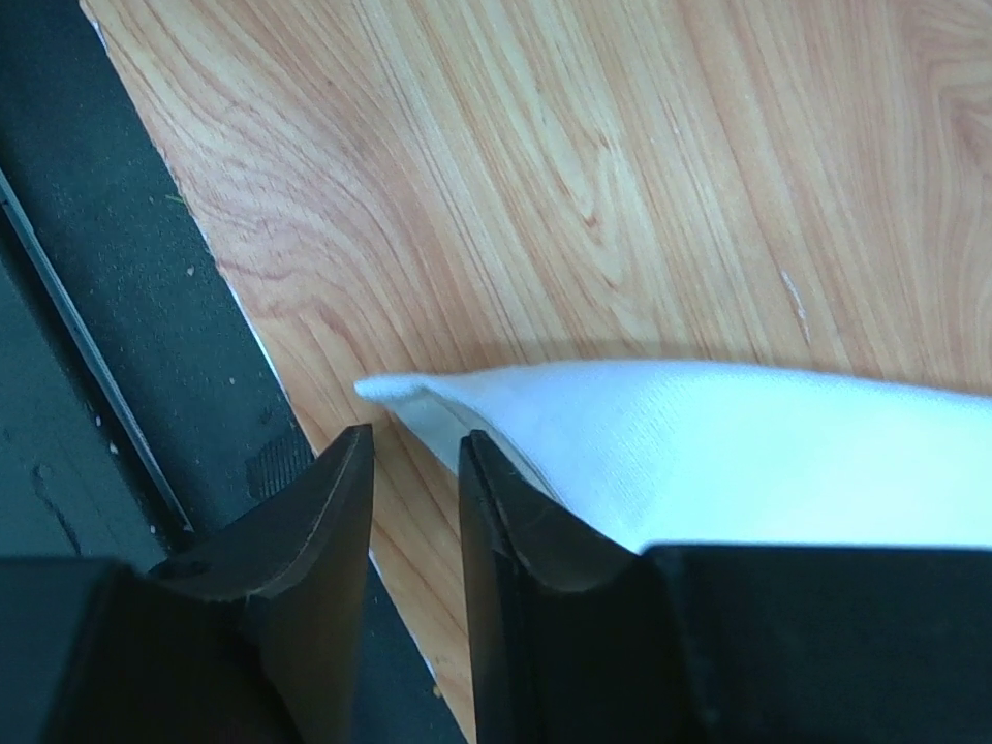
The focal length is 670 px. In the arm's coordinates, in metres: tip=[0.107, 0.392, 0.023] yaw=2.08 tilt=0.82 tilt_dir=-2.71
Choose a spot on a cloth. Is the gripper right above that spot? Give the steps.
Cloth: pixel (687, 451)
Spot straight below the gripper: (411, 443)
Offset right in the picture ~ 0.062 m
Offset up in the picture ~ -0.001 m
Picture right, in the arm's axes = (cos(yaw), sin(yaw)) = (cos(2.08), sin(2.08)) = (-0.487, 0.873)
Picture up, in the arm's axes = (-sin(yaw), cos(yaw)) = (-0.873, -0.487)
Move = offset right * picture right + offset up * picture up = 0.062 * (-0.487, 0.873) + (-0.001) * (-0.873, -0.487) = (-0.029, 0.055) m
Goal = tip + move = (0.107, 0.392) + (-0.029, 0.055) = (0.078, 0.447) m
Length of the move = sqrt((-0.029)**2 + 0.055**2) = 0.062 m
Lined up (within 0.02 m)? 0.062 >= 0.02, so no
